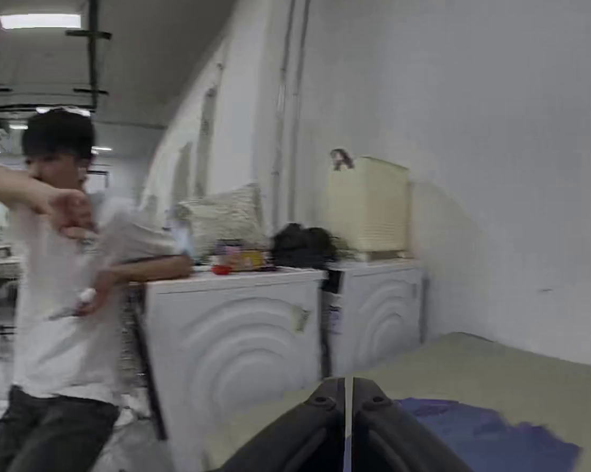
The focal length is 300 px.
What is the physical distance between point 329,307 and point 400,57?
1.645m

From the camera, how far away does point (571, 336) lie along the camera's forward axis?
827mm

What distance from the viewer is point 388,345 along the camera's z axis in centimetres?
122.1

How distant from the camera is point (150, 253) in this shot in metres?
0.789

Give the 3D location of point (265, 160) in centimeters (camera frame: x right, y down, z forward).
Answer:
(-19.9, -48.4, 190.5)

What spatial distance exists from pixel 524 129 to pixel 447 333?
109.9cm

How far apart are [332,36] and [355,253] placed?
197.0 cm

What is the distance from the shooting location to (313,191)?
2108 millimetres

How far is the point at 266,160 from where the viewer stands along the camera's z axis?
6.265ft

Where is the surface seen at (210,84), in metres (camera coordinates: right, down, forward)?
(-0.917, -1.540, 2.810)

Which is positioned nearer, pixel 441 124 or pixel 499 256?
pixel 499 256

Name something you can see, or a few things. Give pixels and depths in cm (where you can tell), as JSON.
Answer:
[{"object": "shirt", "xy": [492, 437], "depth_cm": 47.4}, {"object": "person", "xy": [64, 318]}]

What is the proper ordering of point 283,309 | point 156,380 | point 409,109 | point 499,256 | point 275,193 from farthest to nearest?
1. point 275,193
2. point 409,109
3. point 499,256
4. point 283,309
5. point 156,380

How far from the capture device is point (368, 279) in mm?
1144

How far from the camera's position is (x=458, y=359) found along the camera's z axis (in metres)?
0.950

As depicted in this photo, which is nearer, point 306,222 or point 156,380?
point 156,380

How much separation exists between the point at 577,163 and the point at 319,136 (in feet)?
5.478

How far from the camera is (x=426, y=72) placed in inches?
59.29
